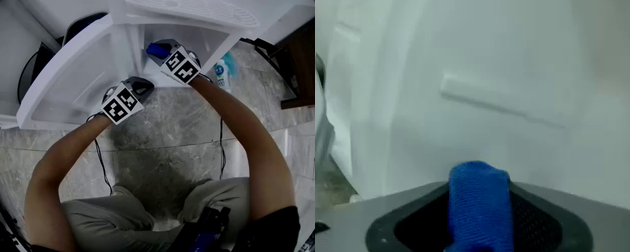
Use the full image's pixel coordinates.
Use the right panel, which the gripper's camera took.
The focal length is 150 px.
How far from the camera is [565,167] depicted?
0.511 ft

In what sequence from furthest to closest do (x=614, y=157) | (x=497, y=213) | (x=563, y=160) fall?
(x=563, y=160)
(x=614, y=157)
(x=497, y=213)

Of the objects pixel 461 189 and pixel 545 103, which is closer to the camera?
pixel 461 189

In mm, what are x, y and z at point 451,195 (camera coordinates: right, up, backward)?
(-12, -42, -89)

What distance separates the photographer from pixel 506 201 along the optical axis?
8.7 centimetres

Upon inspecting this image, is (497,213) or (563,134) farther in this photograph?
(563,134)

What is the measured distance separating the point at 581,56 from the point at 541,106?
0.060 meters

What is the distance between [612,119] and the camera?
0.391ft

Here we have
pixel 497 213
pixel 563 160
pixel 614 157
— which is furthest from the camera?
pixel 563 160

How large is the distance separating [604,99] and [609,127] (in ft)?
0.097

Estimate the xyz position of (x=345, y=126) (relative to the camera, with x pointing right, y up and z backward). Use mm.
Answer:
(-214, -5, -219)

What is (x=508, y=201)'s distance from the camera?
88 millimetres

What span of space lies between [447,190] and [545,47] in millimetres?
125

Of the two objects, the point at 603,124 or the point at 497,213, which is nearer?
the point at 497,213

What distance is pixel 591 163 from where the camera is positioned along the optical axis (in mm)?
134

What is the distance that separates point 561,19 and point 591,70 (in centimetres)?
6.1

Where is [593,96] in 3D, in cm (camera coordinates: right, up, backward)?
(12.6, 2.9, -13.2)

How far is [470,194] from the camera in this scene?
0.085 metres

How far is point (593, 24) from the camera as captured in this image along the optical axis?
3.76 inches

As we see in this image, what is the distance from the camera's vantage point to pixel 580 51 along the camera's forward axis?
0.353ft

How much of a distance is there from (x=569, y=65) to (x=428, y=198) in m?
0.147

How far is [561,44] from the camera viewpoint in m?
0.102

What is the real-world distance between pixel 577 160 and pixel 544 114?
0.225ft
